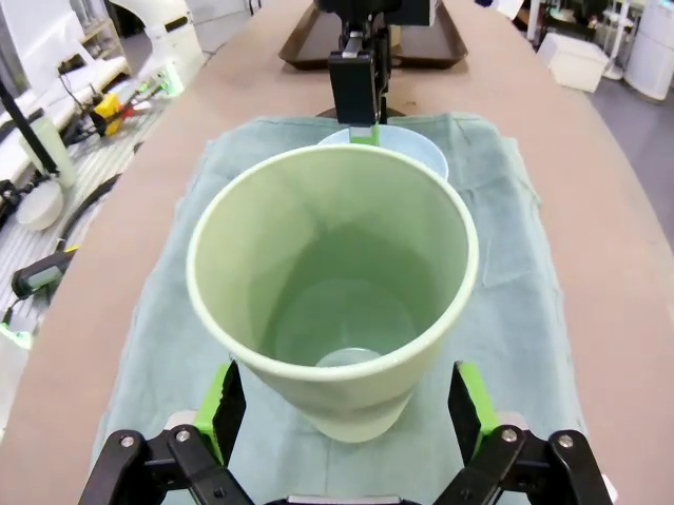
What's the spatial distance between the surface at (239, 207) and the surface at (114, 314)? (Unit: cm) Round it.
25 cm
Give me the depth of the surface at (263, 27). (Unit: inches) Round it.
28 in
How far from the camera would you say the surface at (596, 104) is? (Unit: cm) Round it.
199 cm
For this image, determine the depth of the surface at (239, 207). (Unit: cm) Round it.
12 cm
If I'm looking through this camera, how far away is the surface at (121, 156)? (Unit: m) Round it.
0.72 m
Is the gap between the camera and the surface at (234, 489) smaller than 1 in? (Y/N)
N
